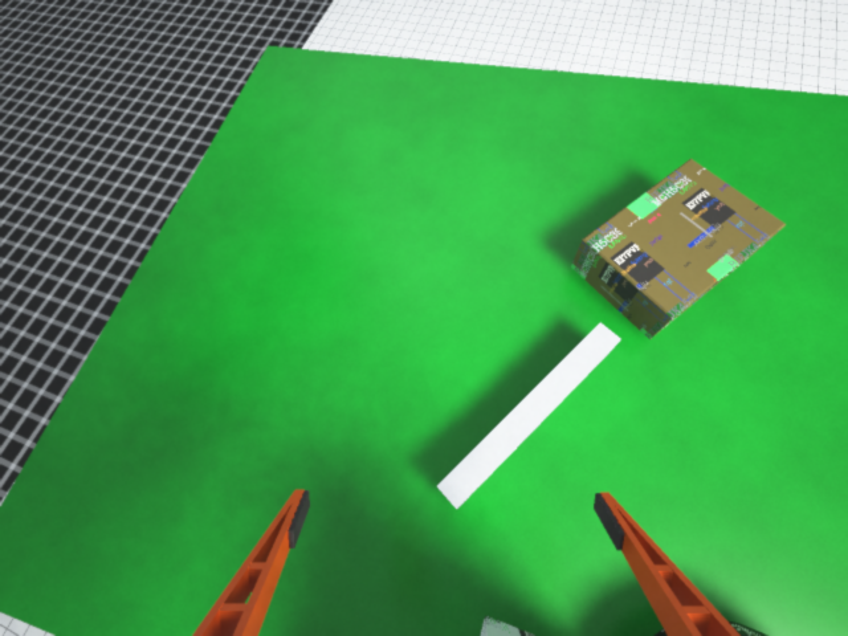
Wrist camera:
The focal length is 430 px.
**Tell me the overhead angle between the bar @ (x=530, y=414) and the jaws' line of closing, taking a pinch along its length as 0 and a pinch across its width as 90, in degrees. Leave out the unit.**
43

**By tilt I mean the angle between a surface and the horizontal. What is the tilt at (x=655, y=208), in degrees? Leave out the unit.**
0

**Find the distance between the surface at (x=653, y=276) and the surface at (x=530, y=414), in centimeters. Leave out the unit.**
9.1

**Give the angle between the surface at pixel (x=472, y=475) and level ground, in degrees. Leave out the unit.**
0

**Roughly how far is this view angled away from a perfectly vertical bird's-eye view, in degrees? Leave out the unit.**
24

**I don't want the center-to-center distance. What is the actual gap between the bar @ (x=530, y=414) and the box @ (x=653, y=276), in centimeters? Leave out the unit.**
2.2

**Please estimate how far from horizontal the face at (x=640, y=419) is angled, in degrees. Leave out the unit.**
0

